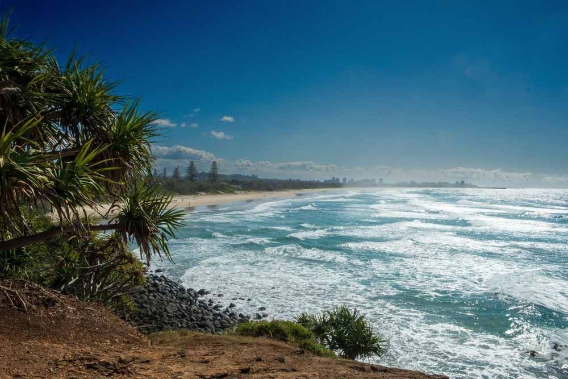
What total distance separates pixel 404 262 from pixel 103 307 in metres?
15.6

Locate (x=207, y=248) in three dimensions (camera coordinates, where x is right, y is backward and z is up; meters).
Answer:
(-4.72, -20.36, -3.62)

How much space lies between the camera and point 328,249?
825 inches

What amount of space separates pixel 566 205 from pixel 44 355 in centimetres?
9598

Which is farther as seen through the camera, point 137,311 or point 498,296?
point 498,296

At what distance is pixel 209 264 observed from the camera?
1680 centimetres

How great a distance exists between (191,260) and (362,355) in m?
11.9

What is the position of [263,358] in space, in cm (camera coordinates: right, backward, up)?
(-31, -511, -262)

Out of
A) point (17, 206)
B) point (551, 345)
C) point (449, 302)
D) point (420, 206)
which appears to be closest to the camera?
point (17, 206)

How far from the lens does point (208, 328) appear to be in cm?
927

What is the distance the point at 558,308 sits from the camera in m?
11.9

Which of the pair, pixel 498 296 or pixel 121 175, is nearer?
pixel 121 175

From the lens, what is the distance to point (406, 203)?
64375mm

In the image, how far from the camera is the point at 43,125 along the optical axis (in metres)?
5.92

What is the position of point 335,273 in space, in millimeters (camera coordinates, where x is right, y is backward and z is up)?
(2462, -15773, -3999)

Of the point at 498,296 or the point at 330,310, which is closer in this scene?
the point at 330,310

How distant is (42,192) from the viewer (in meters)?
4.23

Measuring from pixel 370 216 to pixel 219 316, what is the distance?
102ft

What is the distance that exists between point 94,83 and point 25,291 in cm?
388

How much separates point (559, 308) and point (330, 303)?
8290 millimetres

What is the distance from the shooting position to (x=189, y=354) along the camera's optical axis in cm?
513

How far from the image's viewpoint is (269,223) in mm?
31625

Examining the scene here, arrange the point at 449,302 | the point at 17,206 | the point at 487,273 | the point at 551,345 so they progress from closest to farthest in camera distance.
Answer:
the point at 17,206 < the point at 551,345 < the point at 449,302 < the point at 487,273
